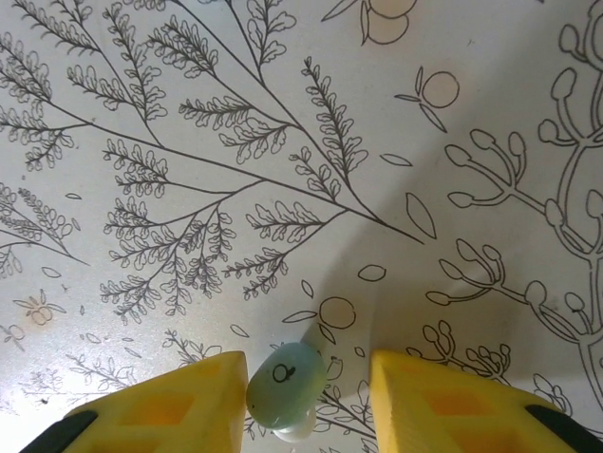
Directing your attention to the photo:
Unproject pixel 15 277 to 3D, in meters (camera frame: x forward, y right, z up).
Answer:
(0.115, -0.089, -0.016)

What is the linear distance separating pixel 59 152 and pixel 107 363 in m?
0.065

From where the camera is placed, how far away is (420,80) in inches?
2.86

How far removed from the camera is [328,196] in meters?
0.084

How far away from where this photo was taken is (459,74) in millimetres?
71

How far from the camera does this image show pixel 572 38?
0.065 meters

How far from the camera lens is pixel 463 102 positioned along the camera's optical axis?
7.2 centimetres

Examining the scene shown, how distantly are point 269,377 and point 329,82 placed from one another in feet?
0.225

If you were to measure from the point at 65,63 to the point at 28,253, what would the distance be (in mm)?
58

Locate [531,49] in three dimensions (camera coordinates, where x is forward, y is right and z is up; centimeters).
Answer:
(6.7, 4.2, 3.2)

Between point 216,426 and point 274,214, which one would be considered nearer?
point 216,426

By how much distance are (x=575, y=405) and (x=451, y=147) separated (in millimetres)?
65

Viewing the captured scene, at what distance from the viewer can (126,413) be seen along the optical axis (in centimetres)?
6.4

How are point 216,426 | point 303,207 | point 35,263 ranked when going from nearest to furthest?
point 216,426 → point 303,207 → point 35,263

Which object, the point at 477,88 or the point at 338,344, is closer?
the point at 477,88

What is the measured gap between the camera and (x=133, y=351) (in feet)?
0.366

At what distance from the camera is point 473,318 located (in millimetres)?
83

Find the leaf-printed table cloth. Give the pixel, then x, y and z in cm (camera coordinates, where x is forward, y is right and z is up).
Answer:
[235, 189], at (8.9, -1.6, 0.9)
